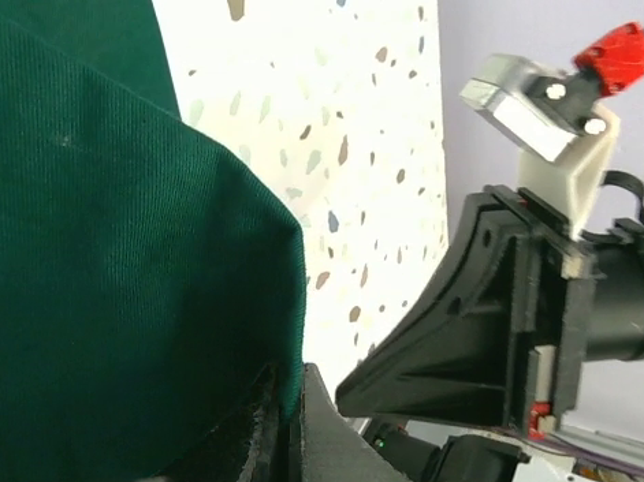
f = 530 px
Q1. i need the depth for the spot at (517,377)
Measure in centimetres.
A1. roughly 23 centimetres

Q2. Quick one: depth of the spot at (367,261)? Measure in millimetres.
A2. roughly 471 millimetres

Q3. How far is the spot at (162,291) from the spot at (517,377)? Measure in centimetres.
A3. roughly 15 centimetres

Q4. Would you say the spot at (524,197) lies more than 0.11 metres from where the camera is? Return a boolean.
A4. true

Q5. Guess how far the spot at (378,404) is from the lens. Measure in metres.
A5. roughly 0.25 metres

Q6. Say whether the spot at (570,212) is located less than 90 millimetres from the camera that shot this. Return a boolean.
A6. false

